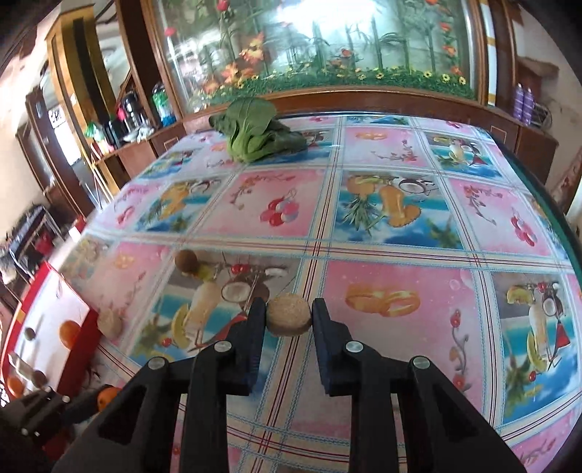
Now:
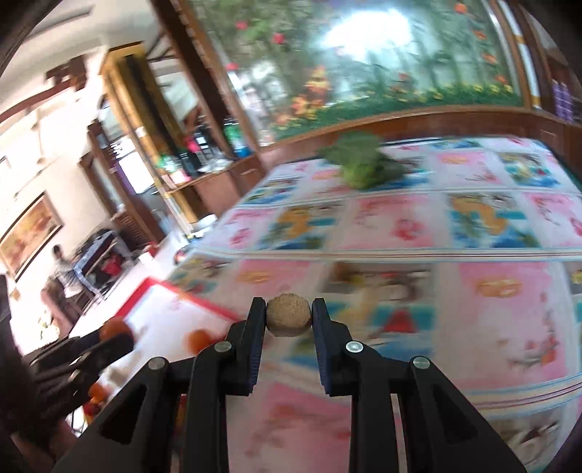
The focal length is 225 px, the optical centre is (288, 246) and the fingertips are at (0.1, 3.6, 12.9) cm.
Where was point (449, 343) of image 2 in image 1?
[288, 369]
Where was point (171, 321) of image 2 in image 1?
[57, 310]
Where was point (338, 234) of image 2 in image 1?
[206, 214]
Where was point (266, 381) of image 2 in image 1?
[115, 379]
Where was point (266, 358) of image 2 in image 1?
[118, 354]
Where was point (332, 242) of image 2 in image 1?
[196, 225]
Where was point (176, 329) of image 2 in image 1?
[57, 319]
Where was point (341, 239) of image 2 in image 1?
[206, 221]
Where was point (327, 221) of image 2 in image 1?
[201, 199]
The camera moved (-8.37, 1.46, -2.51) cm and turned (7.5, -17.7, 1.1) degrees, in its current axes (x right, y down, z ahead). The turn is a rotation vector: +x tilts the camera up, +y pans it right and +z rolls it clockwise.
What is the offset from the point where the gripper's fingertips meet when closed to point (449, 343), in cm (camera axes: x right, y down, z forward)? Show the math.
In image 1: (288, 369)
Lens distortion: too large to triangulate
Depth ≈ 12.6 cm
Right of the camera ≈ 12.2 cm
Down from the camera ≈ 7.4 cm
Offset = (right, down, depth) - fingertips = (12.2, 7.4, 12.6) - (0.1, 3.6, 12.9) = (12.1, 3.8, -0.3) cm
Between the fingers? no
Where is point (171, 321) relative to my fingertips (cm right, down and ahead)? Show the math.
In image 1: (57, 310)
Lens distortion: too large to triangulate
Depth ≈ 27.1 cm
Right of the camera ≈ -16.5 cm
Down from the camera ≈ 10.6 cm
Offset = (right, down, depth) - fingertips = (-16.5, 10.6, 27.1) - (0.1, 3.6, 12.9) = (-16.6, 7.0, 14.2) cm
Between the fingers? no
